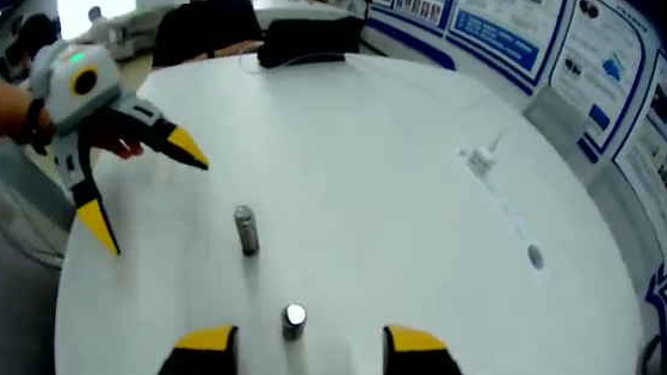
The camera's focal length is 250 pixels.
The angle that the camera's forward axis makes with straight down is 45°.
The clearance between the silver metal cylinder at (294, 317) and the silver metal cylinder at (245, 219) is 6.7 centimetres.
